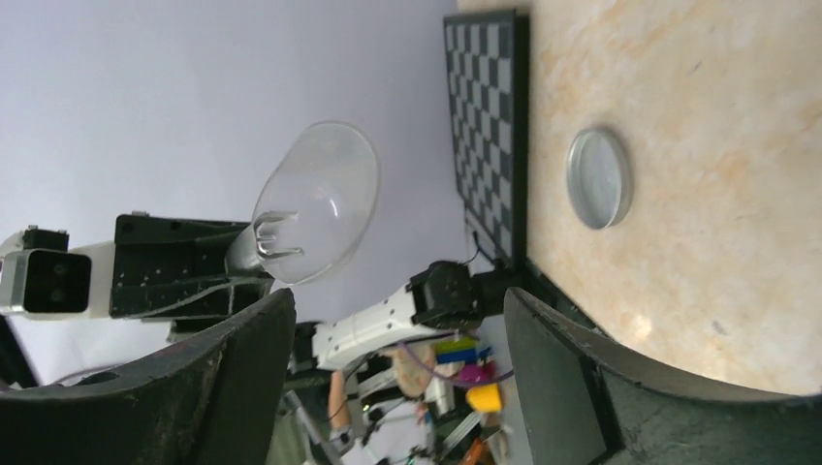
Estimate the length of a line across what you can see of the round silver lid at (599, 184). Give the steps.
True size ≈ 8.5 cm
Edge pixels: (590, 128), (607, 226)
Size in pixels = √((607 - 590)² + (226 - 128)²) = 99 px
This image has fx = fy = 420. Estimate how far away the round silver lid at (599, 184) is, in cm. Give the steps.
Depth = focal length × true size / size in pixels = 420 × 8.5 / 99 = 36.1 cm
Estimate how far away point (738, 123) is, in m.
0.220
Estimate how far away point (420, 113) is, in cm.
78.0
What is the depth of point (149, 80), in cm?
69.3
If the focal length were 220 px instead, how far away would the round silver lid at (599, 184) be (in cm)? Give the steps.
Depth = focal length × true size / size in pixels = 220 × 8.5 / 99 = 18.9 cm
